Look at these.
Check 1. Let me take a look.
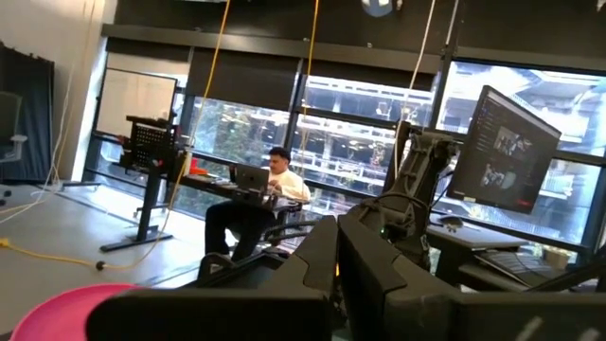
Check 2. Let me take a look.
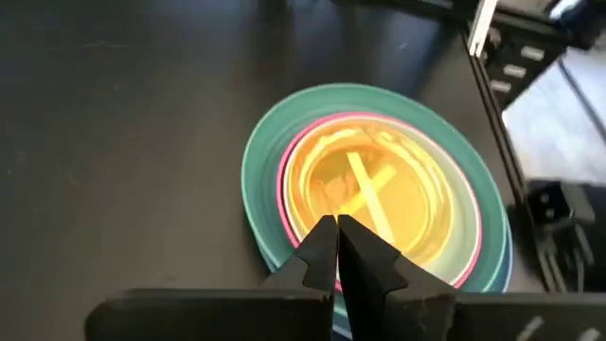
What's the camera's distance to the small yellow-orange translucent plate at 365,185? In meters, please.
0.30 m.
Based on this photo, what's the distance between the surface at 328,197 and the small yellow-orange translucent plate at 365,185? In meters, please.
0.04 m.
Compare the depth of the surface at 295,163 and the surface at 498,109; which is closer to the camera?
The surface at 295,163.
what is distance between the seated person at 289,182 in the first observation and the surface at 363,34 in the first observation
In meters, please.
1.57 m.
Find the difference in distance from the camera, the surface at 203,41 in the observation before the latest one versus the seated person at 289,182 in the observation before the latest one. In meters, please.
0.51 m.
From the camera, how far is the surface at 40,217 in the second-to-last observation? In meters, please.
2.43 m.
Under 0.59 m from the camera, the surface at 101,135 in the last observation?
Yes.
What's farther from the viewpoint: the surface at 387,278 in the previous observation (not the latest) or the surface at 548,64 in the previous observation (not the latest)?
The surface at 548,64 in the previous observation (not the latest).
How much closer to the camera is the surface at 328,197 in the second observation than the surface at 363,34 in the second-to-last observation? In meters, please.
2.62 m.
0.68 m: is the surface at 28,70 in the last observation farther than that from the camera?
No.
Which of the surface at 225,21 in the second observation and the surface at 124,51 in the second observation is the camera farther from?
The surface at 225,21 in the second observation.
